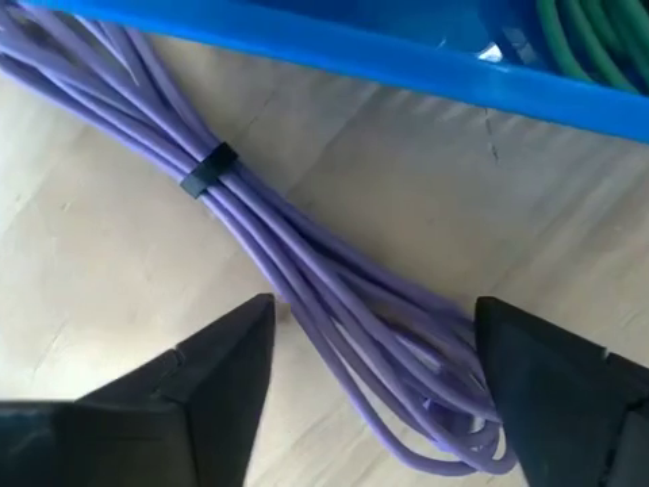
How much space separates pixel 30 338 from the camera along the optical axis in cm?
10.9

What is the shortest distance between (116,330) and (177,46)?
0.226ft

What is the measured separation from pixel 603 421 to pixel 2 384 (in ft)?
0.43

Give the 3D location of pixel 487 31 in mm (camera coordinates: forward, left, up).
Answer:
(97, -36, 47)

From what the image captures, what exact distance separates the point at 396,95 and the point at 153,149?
54 mm

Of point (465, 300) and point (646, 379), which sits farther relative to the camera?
point (465, 300)

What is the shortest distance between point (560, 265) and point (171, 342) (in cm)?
10.0

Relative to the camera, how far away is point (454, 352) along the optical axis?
0.340ft

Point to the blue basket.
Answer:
(415, 68)

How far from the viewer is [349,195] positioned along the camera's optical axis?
0.10 meters

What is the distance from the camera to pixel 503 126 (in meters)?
0.10

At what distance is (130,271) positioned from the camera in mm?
107

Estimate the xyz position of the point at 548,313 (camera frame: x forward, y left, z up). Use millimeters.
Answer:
(110, -57, -18)

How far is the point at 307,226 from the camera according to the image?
0.10m

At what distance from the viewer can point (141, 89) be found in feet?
0.31

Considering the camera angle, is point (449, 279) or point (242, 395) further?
point (449, 279)

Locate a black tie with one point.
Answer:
[211,168]

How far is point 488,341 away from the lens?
95mm
